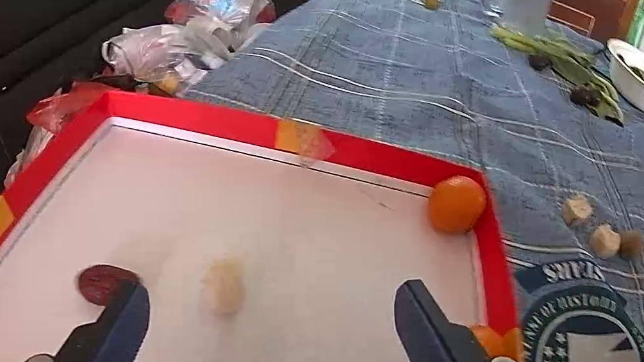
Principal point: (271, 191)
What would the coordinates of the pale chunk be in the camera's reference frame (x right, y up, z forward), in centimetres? (-1.9, -4.2, 15.9)
